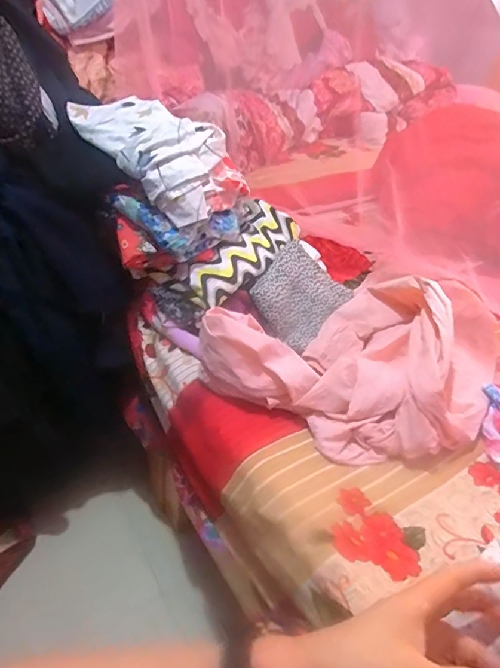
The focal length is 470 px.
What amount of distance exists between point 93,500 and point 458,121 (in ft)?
4.138

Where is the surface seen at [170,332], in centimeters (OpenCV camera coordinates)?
(-13.8, -0.2, 81.4)

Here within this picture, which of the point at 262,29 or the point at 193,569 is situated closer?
the point at 193,569

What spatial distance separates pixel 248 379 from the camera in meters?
0.695

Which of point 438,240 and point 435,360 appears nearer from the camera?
point 435,360

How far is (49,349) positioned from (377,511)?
24.61 inches

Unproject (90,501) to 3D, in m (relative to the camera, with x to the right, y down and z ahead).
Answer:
(-0.362, 0.381, 1.061)

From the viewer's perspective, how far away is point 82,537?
3.436 feet

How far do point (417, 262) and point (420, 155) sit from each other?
1.034 ft

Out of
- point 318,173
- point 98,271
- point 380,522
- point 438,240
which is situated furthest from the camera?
point 318,173

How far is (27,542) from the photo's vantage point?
0.949 meters

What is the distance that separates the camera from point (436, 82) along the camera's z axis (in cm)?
196.9

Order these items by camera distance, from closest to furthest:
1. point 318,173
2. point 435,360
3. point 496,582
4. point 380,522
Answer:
point 496,582, point 380,522, point 435,360, point 318,173

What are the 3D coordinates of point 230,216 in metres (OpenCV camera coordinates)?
(-0.035, -0.208, 0.830)

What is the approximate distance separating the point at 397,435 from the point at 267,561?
9.88 inches

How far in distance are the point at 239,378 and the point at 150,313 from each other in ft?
0.849

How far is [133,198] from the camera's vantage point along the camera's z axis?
30.51 inches

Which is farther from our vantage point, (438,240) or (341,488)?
(438,240)

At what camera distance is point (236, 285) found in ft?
2.644

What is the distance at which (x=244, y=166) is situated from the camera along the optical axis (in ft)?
4.711

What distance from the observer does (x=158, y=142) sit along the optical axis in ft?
2.437

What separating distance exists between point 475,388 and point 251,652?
1.890ft

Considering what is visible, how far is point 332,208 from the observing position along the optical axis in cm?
128.1
